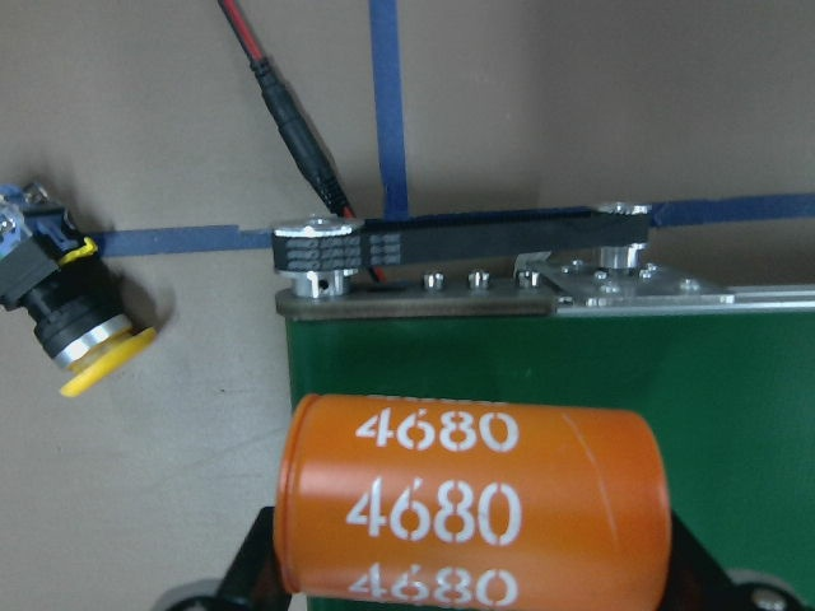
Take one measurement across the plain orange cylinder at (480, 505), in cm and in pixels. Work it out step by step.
True span ≈ 8.2 cm
Endpoints: (278, 494), (669, 516)
Apparent span = √((669 - 278)² + (516 - 494)²) = 392 px
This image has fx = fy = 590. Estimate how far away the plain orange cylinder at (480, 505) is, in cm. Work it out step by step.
Distance = focal length · true span / apparent span = 590 · 8.2 / 392 = 12.3 cm
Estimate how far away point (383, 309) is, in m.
0.168
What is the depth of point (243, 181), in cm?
22.8
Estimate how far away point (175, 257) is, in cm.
23.6
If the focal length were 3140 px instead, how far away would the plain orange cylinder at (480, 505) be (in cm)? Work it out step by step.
Distance = focal length · true span / apparent span = 3140 · 8.2 / 392 = 65.7 cm
